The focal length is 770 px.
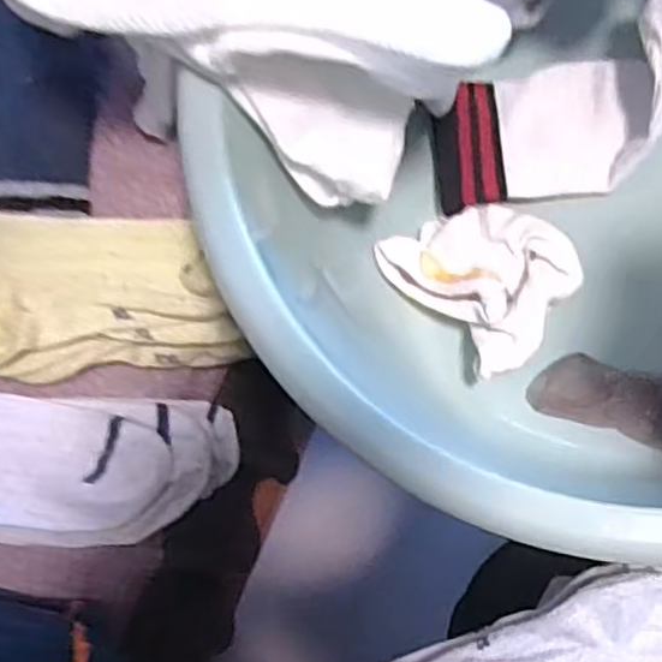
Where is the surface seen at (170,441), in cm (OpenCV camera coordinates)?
(-7.6, 5.6, 39.6)

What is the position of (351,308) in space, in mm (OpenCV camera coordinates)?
(14, -10, 438)

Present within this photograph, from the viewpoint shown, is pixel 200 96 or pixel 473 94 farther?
pixel 473 94

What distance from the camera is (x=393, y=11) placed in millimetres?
338

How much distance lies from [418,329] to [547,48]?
194mm

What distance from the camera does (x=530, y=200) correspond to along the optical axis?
44.6 cm

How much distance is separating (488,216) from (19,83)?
0.250 metres

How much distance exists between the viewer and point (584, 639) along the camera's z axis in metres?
0.272

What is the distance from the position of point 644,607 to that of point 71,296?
29.8cm

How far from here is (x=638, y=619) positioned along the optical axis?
270 millimetres

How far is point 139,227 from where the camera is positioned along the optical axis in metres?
0.429

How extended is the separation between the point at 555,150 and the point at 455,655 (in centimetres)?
29.5

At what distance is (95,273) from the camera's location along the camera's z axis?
40.9 cm

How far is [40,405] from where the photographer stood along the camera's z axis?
404mm

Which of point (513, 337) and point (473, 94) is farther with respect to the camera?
point (473, 94)

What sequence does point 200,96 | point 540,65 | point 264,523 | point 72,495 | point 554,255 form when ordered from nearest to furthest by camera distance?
point 200,96 < point 72,495 < point 554,255 < point 540,65 < point 264,523

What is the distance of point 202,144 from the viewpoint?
335mm

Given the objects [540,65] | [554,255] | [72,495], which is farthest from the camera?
[540,65]

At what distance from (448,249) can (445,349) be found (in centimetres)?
5.5

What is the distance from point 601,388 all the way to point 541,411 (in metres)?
0.036

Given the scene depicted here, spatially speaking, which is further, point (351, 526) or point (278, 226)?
point (351, 526)

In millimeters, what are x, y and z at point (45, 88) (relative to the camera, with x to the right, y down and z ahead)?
(-139, -117, 461)

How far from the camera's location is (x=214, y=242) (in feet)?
1.053
